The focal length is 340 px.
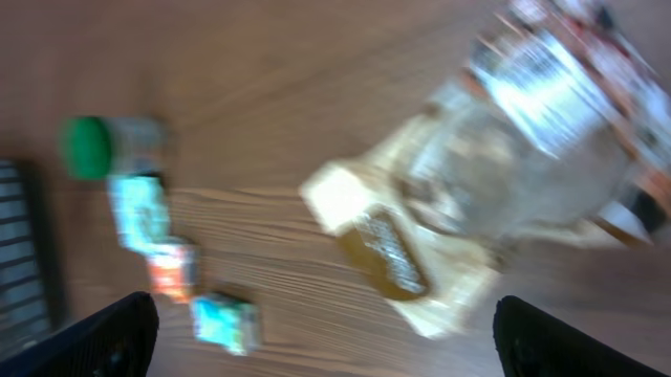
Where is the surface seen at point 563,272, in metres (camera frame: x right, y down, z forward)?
(0.147, 0.055, 0.214)

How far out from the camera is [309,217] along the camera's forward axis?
31.2cm

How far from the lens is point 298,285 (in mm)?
334

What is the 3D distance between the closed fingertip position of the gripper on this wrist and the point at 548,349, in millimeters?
52

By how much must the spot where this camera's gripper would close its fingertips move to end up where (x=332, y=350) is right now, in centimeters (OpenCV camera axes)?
(0.0, 12.2, 23.0)

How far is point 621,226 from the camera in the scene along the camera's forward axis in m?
0.190

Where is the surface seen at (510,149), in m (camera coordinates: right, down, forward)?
(0.098, -0.021, 0.187)

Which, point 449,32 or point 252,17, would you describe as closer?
point 449,32

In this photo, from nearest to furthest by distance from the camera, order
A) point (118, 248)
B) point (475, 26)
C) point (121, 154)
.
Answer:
point (475, 26) < point (121, 154) < point (118, 248)

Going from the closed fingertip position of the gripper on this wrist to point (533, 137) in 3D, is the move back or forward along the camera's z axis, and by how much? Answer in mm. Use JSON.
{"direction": "forward", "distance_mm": 83}

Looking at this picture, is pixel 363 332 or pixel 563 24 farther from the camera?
pixel 363 332

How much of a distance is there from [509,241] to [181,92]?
0.353 meters

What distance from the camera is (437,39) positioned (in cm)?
23.0

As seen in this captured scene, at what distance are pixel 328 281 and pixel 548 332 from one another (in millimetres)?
253

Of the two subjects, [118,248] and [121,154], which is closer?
[121,154]

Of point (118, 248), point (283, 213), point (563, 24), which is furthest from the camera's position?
point (118, 248)

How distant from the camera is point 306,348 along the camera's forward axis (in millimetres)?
343

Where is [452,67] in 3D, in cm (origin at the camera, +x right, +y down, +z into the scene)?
(8.1, -8.1, 22.8)

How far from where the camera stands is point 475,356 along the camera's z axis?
25.3cm

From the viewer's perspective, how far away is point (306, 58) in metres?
0.286

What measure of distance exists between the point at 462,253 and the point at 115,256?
0.521 metres

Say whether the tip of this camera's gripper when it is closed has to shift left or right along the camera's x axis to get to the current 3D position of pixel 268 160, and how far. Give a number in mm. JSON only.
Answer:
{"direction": "left", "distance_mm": 61}

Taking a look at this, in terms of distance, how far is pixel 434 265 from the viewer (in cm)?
22.8

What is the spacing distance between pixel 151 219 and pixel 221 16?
255mm

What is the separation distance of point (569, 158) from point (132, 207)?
17.42 inches

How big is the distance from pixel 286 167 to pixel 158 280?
229 millimetres

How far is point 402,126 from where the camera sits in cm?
25.3
